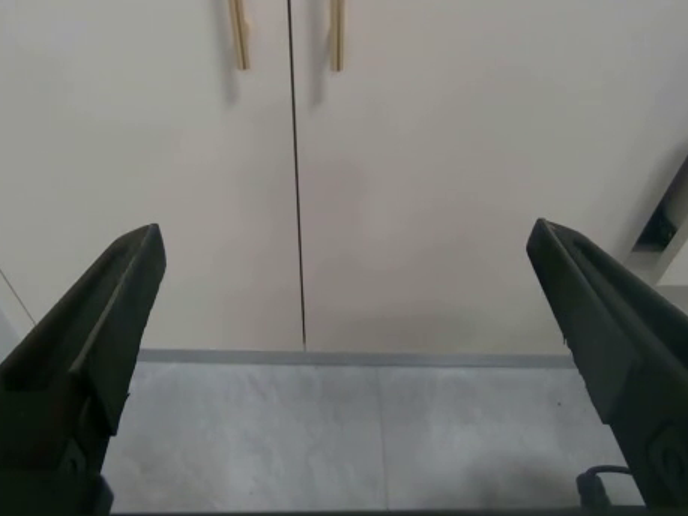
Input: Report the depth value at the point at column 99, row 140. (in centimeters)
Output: 45.8 centimetres.
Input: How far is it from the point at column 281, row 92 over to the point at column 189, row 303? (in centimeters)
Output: 31.7 centimetres.
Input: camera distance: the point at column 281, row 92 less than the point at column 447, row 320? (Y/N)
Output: Y.
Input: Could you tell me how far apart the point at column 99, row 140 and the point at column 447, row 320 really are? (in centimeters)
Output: 46.8 centimetres.
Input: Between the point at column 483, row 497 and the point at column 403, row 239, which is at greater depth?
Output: The point at column 483, row 497.
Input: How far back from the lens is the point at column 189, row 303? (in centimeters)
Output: 62.3 centimetres.
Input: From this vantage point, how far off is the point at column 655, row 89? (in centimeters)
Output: 44.1 centimetres.
